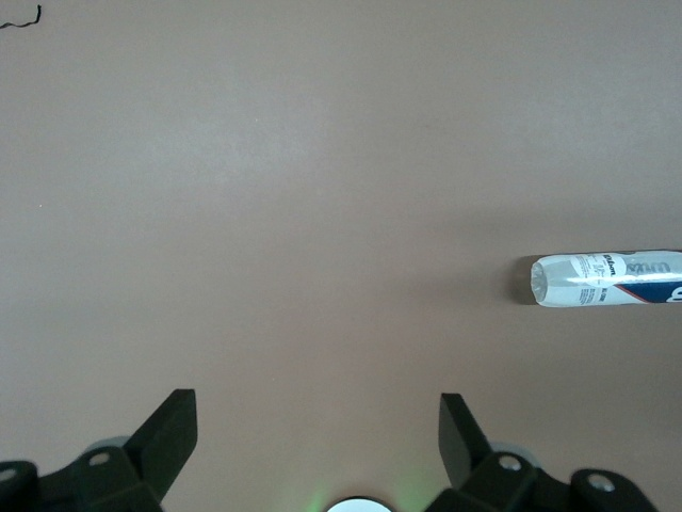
### Find the depth of point (341, 422).
a. 33.2 centimeters
b. 68.8 centimeters
b

### Find the depth of point (383, 213).
a. 61.5 centimeters
b. 30.3 centimeters
a

### Find the depth of point (226, 280).
a. 64.9 centimeters
b. 17.1 centimeters
c. 126.1 centimeters
d. 33.3 centimeters
a

### Find the depth of point (367, 466).
a. 70.2 centimeters
b. 45.2 centimeters
a

### Find the depth of point (490, 207).
a. 60.5 centimeters
b. 118.9 centimeters
a

### Find the depth of point (484, 393).
a. 37.9 centimeters
b. 66.4 centimeters
c. 116.3 centimeters
b

### What's the range from the camera to point (80, 341)?
a. 107.9 centimeters
b. 268.5 centimeters
c. 68.4 centimeters
d. 170.2 centimeters
c

### Please compute the straight-line distance between point (383, 213) and point (367, 466).
a. 43.1 centimeters
b. 83.3 centimeters
c. 161.1 centimeters
d. 311.6 centimeters
a

